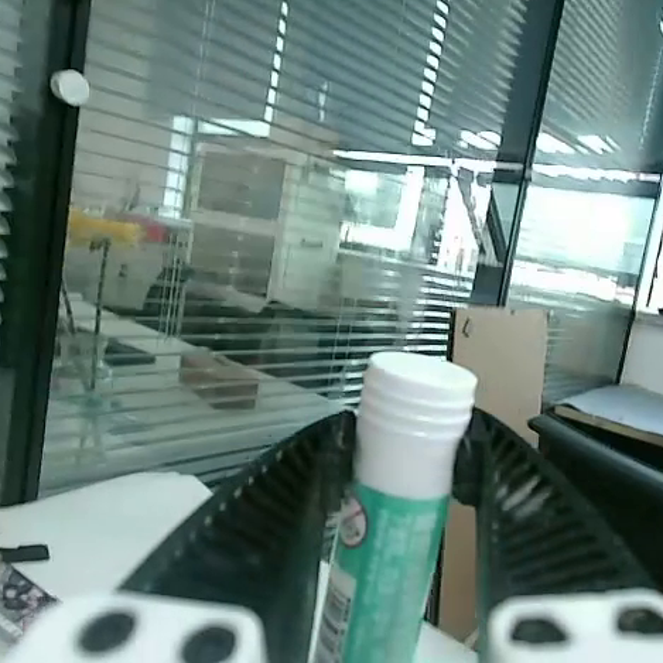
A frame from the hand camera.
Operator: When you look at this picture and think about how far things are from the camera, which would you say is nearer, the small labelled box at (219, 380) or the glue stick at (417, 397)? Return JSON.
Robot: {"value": "glue stick"}
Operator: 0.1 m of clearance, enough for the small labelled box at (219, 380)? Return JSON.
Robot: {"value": true}
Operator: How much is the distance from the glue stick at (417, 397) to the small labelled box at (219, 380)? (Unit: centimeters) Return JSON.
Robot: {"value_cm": 77.8}
